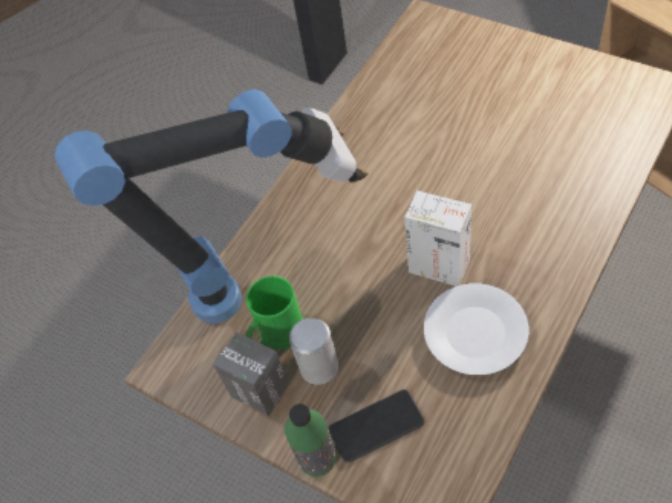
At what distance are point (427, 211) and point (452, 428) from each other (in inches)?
13.95

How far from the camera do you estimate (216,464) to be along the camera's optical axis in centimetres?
212.4

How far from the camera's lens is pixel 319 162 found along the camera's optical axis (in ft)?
4.250

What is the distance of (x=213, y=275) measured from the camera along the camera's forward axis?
134.7cm

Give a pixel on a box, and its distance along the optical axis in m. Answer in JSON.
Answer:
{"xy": [438, 237], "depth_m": 1.329}

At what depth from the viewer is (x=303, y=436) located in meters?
1.152

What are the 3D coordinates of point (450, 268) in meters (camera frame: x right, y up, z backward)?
(0.199, -0.029, -1.391)

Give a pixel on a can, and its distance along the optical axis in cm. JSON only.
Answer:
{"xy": [314, 350], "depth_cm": 125.9}

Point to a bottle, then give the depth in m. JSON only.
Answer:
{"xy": [309, 441], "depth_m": 1.158}

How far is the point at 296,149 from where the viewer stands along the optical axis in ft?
4.103

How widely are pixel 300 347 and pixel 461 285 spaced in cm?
32.6

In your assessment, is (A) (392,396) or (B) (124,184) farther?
(A) (392,396)

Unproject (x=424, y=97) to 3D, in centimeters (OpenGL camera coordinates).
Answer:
(18.7, 32.5, -170.0)

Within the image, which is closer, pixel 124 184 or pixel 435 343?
pixel 124 184

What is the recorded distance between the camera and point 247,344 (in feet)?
4.176

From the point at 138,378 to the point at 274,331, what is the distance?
264 mm

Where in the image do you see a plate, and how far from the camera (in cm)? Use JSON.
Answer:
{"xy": [476, 329], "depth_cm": 137.6}

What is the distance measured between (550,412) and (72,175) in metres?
1.471

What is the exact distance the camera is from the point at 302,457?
1.201m

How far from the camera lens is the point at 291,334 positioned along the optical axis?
1.279 metres
